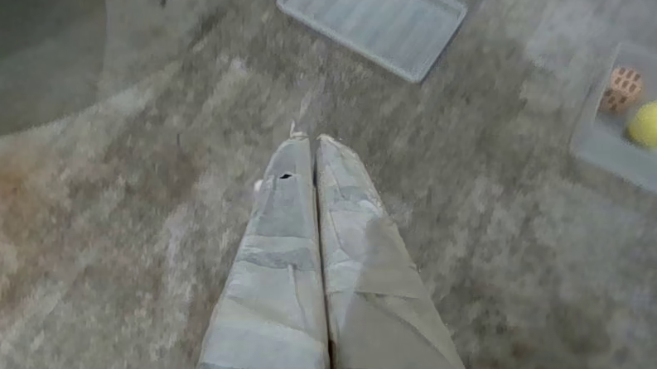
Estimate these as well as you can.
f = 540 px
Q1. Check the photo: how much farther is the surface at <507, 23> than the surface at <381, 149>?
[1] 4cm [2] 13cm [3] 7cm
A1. 2

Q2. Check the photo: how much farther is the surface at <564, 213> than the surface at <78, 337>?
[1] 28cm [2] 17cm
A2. 2

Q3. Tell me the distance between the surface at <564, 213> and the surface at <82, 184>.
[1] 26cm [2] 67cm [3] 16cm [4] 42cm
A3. 2

